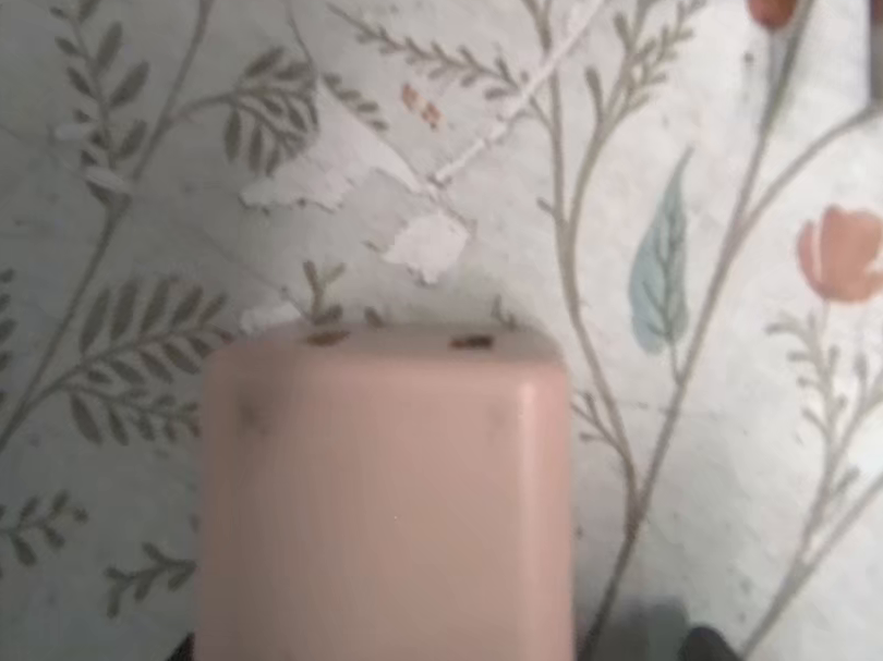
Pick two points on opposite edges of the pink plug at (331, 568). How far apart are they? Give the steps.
Physical size ≈ 3.9 cm
Opposite edges: (198, 564), (574, 576)
Apparent size = √((574 - 198)² + (576 - 564)²) = 376 px
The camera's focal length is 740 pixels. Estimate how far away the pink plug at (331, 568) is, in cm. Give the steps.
Depth = focal length · physical size / apparent size = 740 · 3.9 / 376 = 7.7 cm
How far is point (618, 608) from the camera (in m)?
0.099
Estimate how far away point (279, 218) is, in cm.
10.2
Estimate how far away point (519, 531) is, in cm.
7.4
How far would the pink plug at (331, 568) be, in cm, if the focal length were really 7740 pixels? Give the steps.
Depth = focal length · physical size / apparent size = 7740 · 3.9 / 376 = 80.3 cm
